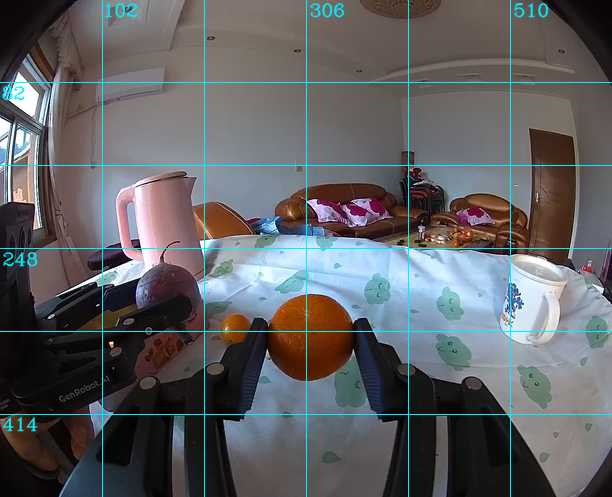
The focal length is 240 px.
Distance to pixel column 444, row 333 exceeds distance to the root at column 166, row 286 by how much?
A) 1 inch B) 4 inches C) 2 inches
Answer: B)
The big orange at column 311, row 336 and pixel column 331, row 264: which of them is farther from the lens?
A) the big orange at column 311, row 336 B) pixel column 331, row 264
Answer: B)
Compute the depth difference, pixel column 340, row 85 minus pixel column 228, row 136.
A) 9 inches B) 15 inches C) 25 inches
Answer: C)
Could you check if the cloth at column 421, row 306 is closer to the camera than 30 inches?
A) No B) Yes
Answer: B)
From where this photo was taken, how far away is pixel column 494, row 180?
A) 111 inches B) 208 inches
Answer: A)
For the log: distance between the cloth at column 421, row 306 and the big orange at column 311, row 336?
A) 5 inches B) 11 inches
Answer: B)
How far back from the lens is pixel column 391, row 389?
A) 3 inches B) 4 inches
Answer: A)
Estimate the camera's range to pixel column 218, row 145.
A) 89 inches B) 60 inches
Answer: A)
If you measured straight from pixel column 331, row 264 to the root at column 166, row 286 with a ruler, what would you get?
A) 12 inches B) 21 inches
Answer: A)
